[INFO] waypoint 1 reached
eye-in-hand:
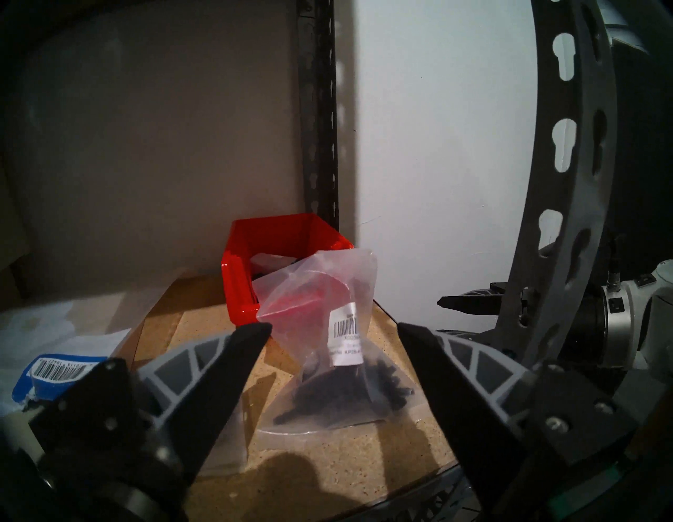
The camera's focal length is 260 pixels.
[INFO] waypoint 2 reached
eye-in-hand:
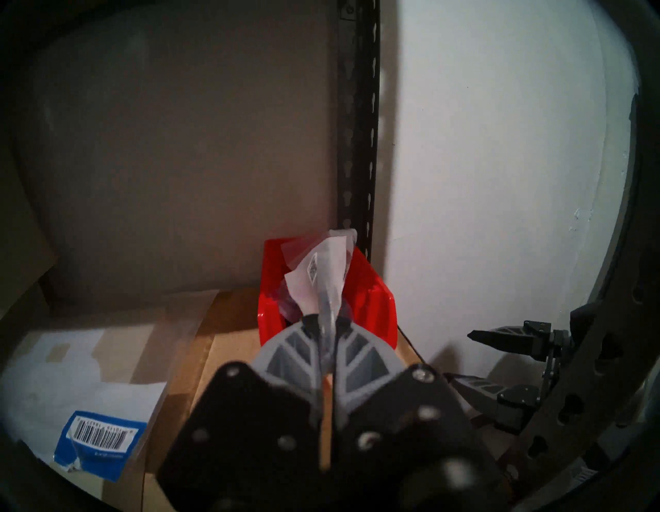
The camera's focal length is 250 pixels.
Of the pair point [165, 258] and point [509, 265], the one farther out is point [509, 265].
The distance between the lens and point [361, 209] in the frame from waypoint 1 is 41.2 cm.
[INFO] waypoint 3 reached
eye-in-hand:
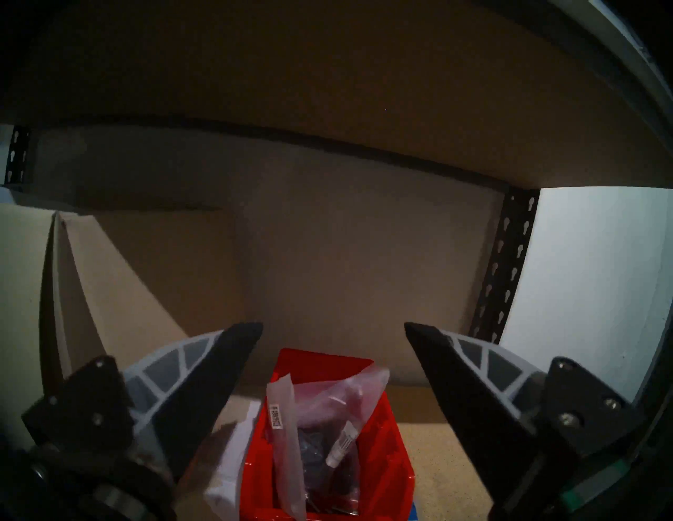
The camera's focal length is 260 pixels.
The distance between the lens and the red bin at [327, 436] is 17.1 cm.
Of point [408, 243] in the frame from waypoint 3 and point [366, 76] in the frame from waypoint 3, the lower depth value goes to point [366, 76] in the frame from waypoint 3.
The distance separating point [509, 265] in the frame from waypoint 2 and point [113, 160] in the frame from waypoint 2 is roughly 69.1 cm.
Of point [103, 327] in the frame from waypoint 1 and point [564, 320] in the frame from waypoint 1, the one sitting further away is point [103, 327] in the frame from waypoint 1.
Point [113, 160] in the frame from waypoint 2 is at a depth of 25.4 cm.
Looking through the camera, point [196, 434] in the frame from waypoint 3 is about 7.0 cm away.
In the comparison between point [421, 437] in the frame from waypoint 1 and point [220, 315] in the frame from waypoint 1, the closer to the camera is point [421, 437] in the frame from waypoint 1.
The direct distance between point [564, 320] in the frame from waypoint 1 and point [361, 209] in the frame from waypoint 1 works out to 34.3 cm.
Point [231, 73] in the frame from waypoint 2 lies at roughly 25.1 cm from the camera.
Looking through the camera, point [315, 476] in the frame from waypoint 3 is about 16.1 cm away.
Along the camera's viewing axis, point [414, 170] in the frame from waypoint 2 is 35.4 cm out.
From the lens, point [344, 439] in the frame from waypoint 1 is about 13.2 cm away.
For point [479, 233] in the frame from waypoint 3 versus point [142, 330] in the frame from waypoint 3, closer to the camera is point [142, 330] in the frame from waypoint 3.
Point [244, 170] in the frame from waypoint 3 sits 35.2 cm from the camera.
